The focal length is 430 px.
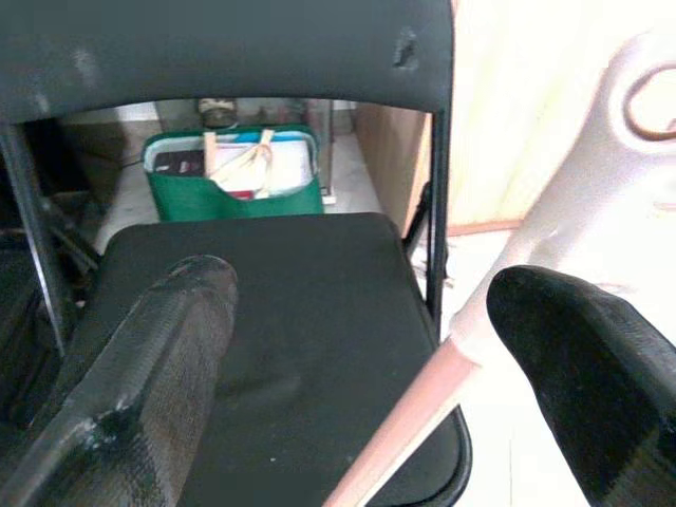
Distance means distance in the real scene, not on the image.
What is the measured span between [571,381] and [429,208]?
446 millimetres

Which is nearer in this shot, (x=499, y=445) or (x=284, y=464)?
(x=284, y=464)

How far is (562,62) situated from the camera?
780mm

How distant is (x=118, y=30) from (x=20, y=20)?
0.079 metres

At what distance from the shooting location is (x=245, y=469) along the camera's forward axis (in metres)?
0.367

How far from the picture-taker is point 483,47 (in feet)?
2.379

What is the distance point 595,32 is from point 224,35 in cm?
68.7

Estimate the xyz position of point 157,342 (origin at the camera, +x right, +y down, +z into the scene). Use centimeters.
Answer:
(-2.8, 1.3, 6.4)

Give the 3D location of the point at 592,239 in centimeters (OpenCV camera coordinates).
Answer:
(6.4, -0.4, 10.9)

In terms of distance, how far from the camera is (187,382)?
71 mm

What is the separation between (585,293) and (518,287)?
18 mm

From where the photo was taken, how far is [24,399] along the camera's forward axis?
2.138 feet

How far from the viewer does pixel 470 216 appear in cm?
105.2

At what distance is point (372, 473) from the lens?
225 millimetres

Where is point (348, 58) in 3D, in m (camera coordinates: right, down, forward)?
(0.006, -0.195, 0.417)

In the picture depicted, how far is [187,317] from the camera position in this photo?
71 millimetres

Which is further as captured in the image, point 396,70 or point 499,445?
point 499,445

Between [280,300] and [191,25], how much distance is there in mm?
295

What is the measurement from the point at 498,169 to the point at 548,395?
0.950 m

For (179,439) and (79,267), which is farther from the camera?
(79,267)

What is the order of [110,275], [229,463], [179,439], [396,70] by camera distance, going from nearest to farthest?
[179,439]
[229,463]
[396,70]
[110,275]

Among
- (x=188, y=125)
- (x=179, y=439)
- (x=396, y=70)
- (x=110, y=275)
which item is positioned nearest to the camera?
(x=179, y=439)

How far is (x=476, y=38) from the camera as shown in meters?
0.712
